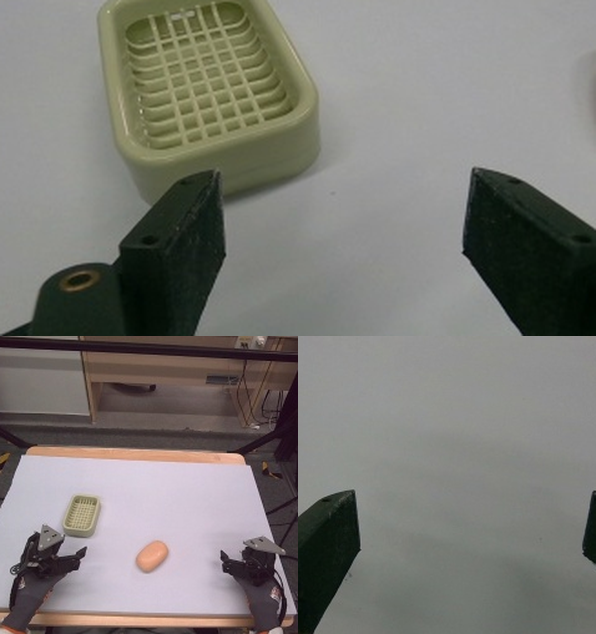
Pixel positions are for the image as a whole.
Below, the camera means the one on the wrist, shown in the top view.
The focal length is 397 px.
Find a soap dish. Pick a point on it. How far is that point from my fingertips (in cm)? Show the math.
Where the fingertips would meet: at (338, 200), depth ≈ 11.4 cm
Soap dish: at (204, 82), depth ≈ 19.0 cm
Ahead = object depth - fingertip depth = 19.0 - 11.4 = 7.6 cm
Right of the fingertips ≈ -5.7 cm
Down from the fingertips ≈ -5.1 cm
Distance = sqrt(ahead^2 + right^2 + down^2) = sqrt(7.6^2 + (-5.7)^2 + (-5.1)^2) = 10.8 cm
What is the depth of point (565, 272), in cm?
6.7
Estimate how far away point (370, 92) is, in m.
0.212
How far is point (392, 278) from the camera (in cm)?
15.4
